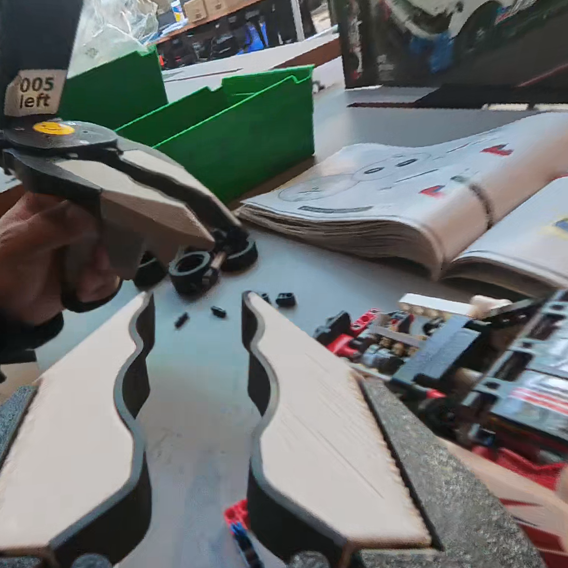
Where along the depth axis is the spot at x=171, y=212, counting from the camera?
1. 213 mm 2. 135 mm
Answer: 1.
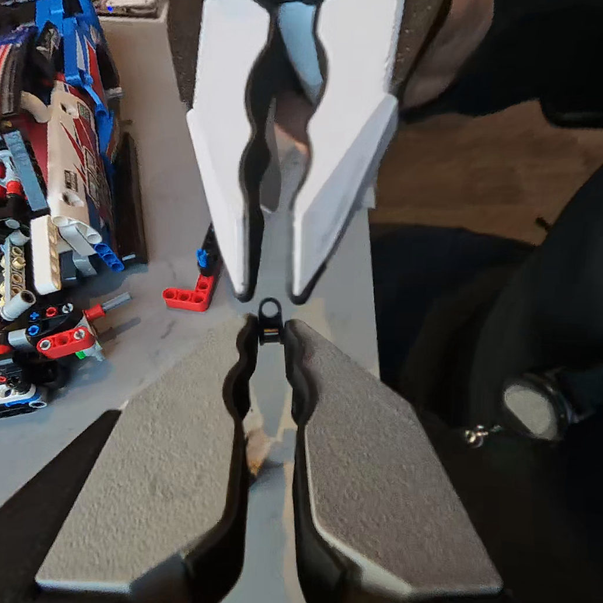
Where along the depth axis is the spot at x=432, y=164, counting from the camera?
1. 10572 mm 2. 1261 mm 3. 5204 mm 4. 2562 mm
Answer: 2.
